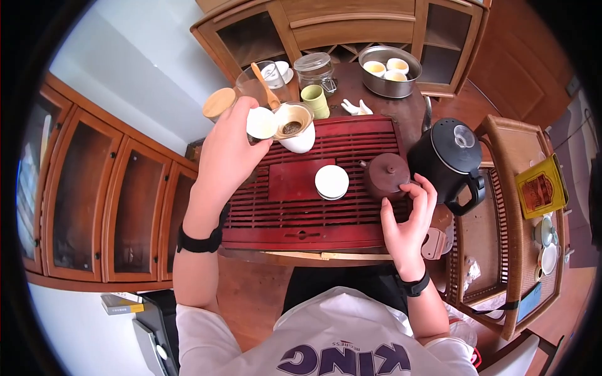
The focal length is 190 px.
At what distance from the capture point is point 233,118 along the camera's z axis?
0.655 feet

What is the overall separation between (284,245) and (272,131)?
216 mm

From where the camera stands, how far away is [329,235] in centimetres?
34.7

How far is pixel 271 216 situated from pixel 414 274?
0.952ft

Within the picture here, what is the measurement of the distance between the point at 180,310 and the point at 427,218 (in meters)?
0.407

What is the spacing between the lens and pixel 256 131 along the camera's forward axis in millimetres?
246

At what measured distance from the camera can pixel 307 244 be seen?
1.158 ft

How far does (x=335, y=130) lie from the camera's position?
38.9 cm

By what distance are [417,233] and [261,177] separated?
0.324 m

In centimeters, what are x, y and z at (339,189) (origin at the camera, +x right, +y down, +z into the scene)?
(4.6, -2.1, 29.7)

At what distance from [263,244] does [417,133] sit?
16.96 inches

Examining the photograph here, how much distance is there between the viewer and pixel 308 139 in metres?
0.364

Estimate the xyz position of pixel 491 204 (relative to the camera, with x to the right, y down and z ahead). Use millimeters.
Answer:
(979, 10, 686)

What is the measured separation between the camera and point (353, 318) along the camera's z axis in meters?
0.321

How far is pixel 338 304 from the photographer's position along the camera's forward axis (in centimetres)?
36.4

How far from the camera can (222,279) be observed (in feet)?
3.640

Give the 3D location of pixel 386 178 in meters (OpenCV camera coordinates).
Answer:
(0.120, -0.038, 0.284)
